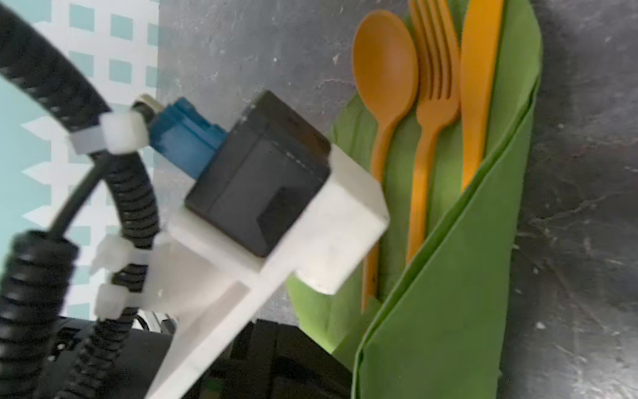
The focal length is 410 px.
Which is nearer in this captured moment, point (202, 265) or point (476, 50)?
point (202, 265)

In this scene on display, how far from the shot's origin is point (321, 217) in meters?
0.105

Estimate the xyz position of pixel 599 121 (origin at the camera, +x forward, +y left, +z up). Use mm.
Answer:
(119, -85, 22)

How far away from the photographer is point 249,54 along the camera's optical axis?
13.36 inches

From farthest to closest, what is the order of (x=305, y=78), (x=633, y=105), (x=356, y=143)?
(x=305, y=78) > (x=356, y=143) > (x=633, y=105)

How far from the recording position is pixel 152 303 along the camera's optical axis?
129 millimetres

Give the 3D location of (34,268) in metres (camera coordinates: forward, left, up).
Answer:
(0.073, 0.047, -0.011)

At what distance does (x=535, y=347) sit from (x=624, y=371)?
0.027 meters

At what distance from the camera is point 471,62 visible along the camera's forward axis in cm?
15.2

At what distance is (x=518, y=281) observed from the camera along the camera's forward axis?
13.9 cm

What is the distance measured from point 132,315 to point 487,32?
148mm

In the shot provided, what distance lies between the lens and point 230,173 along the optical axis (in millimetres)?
102

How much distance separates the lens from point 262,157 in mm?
100

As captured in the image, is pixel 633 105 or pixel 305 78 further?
pixel 305 78

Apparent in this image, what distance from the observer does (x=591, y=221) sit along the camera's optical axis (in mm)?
120

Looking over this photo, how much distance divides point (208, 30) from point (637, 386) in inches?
16.69

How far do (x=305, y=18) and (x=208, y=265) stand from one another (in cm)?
19.2

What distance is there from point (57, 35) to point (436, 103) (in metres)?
0.639

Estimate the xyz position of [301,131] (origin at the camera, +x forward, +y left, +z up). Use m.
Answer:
(0.108, 0.004, 0.016)

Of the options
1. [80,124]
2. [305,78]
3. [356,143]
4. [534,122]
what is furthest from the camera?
[305,78]

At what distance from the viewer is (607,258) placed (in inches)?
4.55

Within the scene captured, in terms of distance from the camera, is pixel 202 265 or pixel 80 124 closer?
pixel 80 124
